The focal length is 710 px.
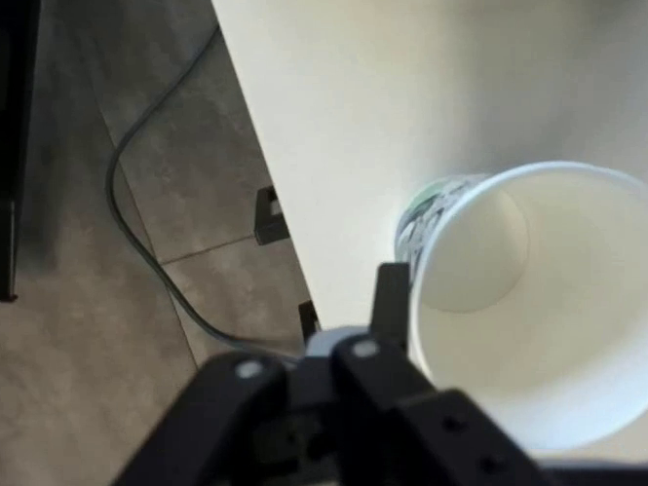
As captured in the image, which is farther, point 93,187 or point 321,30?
point 93,187

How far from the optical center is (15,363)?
118.1cm

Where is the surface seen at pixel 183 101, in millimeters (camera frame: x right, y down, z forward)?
(-212, -217, 1123)

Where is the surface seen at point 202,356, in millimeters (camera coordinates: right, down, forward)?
(-196, 186, 1208)

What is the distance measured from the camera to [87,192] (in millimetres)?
1139

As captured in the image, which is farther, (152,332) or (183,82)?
(152,332)

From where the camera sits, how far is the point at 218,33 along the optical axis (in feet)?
3.63

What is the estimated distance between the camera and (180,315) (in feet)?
3.91

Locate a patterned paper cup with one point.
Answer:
(563, 350)

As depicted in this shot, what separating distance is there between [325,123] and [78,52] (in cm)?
90.5

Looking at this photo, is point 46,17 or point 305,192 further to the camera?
point 46,17

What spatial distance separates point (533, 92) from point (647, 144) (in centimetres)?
6.0

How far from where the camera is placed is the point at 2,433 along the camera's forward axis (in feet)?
3.94

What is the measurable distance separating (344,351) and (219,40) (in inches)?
41.46

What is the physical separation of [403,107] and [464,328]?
0.10m

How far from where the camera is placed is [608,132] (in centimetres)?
30.7

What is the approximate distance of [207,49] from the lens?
3.634 ft

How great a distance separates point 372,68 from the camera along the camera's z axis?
0.974ft
